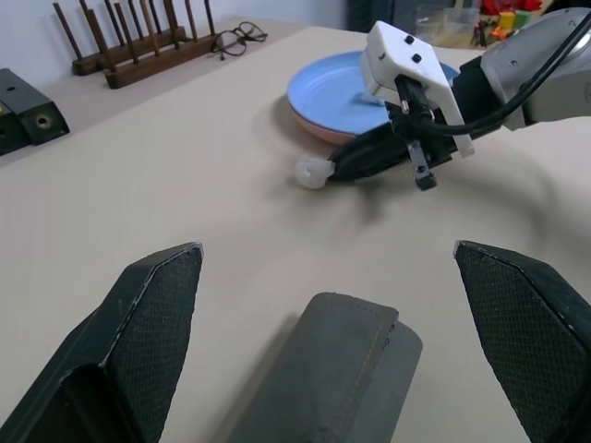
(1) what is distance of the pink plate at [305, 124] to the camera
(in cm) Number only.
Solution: 36.2
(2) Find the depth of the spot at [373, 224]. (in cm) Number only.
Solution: 27.8
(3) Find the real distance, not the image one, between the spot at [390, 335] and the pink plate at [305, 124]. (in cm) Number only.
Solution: 24.4
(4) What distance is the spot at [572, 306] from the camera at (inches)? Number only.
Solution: 2.5
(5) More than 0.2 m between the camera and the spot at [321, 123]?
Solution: yes
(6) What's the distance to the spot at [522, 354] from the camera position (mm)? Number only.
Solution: 73
